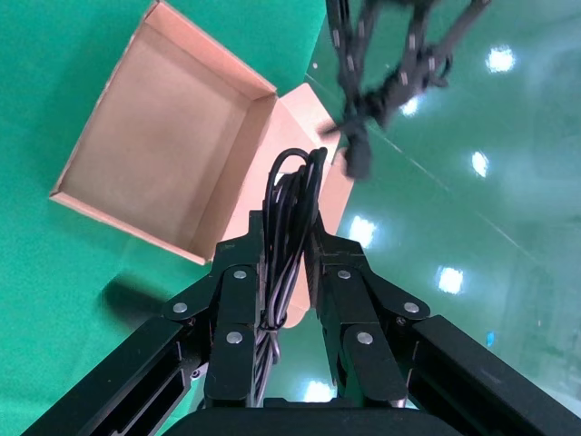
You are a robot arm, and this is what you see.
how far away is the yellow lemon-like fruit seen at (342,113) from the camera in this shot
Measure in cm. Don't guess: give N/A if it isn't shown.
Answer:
N/A
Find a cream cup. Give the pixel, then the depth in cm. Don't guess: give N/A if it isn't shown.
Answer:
N/A
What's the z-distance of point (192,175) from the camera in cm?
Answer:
around 47.3 cm
